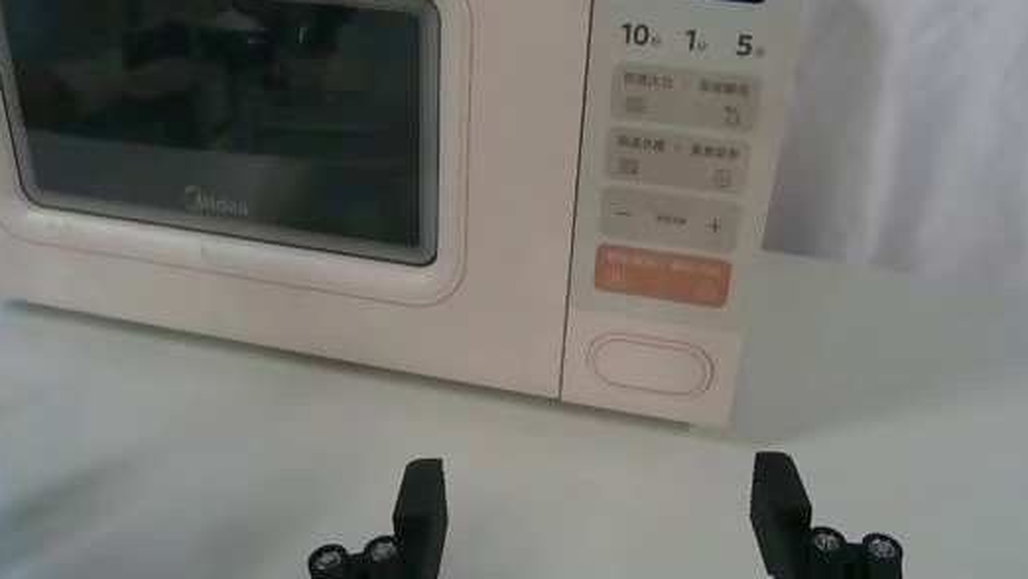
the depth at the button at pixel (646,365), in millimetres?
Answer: approx. 356mm
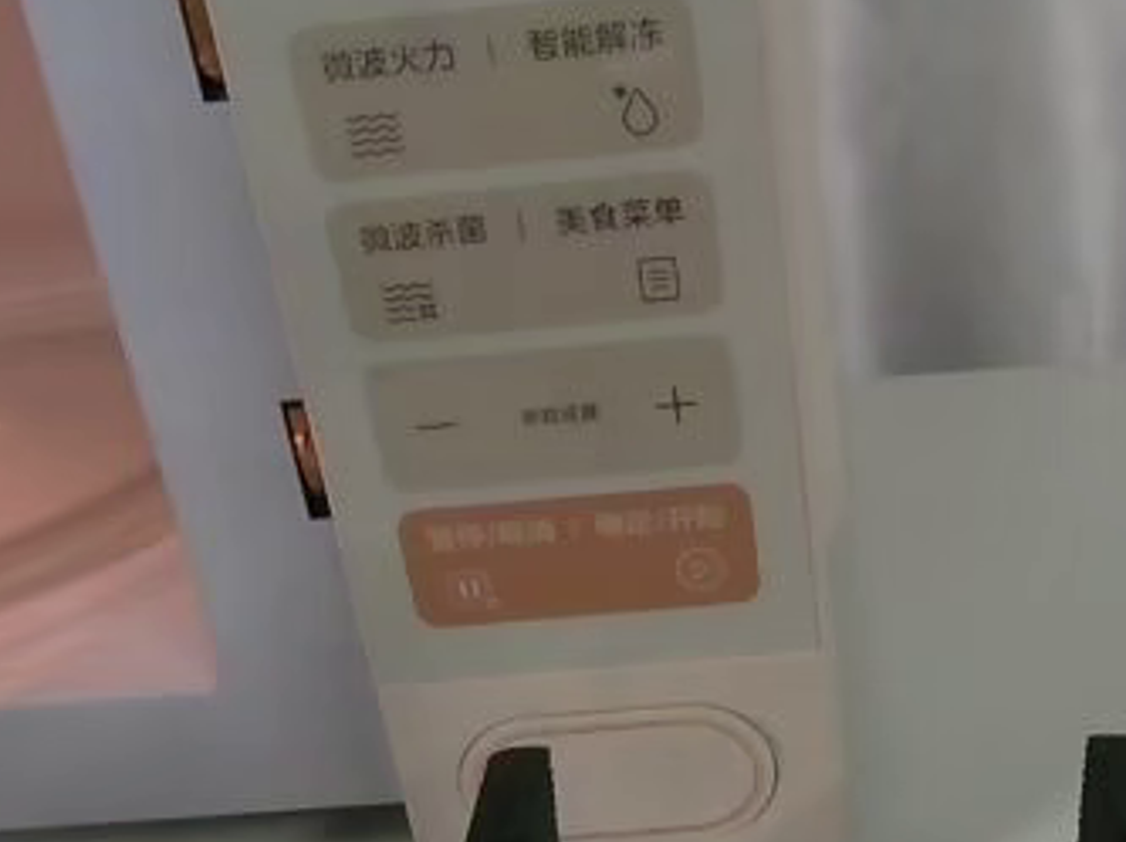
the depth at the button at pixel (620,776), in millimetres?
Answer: approx. 240mm
